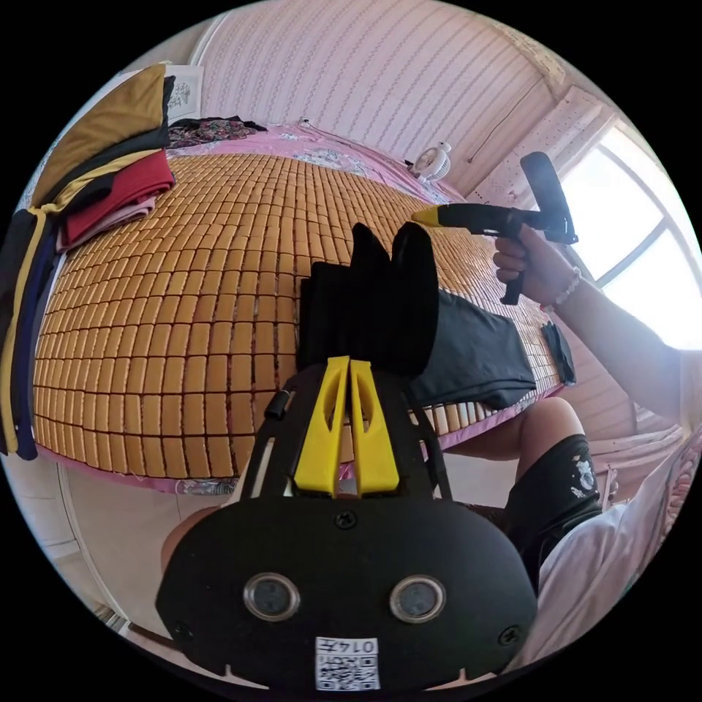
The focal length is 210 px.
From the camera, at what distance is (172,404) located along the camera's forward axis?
17.4 cm

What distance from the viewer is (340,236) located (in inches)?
16.18

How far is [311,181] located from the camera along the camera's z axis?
49.8 cm

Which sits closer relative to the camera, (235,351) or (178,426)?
(178,426)

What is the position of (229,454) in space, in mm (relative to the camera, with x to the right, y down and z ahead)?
(-132, 104, 184)

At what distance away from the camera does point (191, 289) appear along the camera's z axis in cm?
23.2

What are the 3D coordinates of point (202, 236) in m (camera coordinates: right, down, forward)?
(-0.269, -0.218, 0.272)

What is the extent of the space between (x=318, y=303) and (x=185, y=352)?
0.618ft

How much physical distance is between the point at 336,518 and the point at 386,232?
61.1 cm

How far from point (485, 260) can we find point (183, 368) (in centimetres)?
112.1

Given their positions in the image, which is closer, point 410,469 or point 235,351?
point 410,469

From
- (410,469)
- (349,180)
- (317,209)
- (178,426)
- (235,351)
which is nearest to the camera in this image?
(410,469)

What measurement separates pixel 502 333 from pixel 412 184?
1044mm

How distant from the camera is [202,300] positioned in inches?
9.21

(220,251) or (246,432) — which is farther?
(220,251)

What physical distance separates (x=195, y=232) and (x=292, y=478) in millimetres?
437

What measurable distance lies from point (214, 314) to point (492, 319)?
0.657 meters

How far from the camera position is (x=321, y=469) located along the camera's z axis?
6.4cm

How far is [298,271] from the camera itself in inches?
12.41

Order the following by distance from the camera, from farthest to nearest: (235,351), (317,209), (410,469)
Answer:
1. (317,209)
2. (235,351)
3. (410,469)

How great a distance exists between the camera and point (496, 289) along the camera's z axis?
66.8 centimetres

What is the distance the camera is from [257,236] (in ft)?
1.040

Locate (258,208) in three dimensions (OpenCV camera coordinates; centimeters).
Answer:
(-20.8, -32.9, 35.6)
